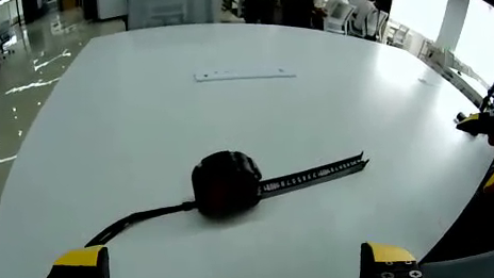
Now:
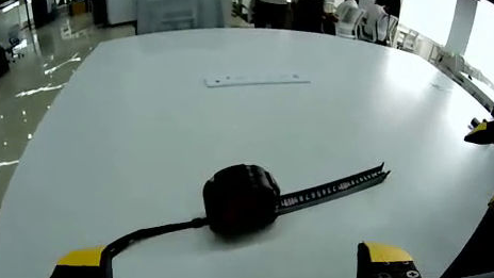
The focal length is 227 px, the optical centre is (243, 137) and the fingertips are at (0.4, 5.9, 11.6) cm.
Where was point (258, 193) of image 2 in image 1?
[241, 177]
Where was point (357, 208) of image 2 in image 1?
[337, 193]
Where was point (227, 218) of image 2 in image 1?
[213, 202]
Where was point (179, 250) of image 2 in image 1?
[171, 232]
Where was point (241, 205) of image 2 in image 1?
[226, 187]
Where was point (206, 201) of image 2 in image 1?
[194, 186]
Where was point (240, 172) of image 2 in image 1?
[224, 158]
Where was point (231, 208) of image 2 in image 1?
[217, 192]
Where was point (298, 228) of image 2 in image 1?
[281, 211]
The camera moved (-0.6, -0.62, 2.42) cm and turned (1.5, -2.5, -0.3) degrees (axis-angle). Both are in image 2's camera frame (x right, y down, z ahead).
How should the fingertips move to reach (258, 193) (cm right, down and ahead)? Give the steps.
Same point in image 1: (241, 177)
Lens distortion: too large to triangulate
Estimated depth ≈ 23.1 cm
Right of the camera ≈ 1.6 cm
Down from the camera ≈ 5.9 cm
From the fingertips = (right, down, depth) - fingertips = (1.6, 5.9, 23.1) - (0.4, 5.9, 11.6) = (1.2, 0.0, 11.5) cm
Would closing now pinch that exact spot? no
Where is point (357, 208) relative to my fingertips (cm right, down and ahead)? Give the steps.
Same point in image 1: (337, 193)
Lens distortion: too large to triangulate
Estimated depth ≈ 30.3 cm
Right of the camera ≈ 17.3 cm
Down from the camera ≈ 10.8 cm
From the fingertips = (right, down, depth) - fingertips = (17.3, 10.8, 30.3) - (0.4, 5.9, 11.6) = (16.9, 4.9, 18.7) cm
Would closing now pinch that exact spot? no
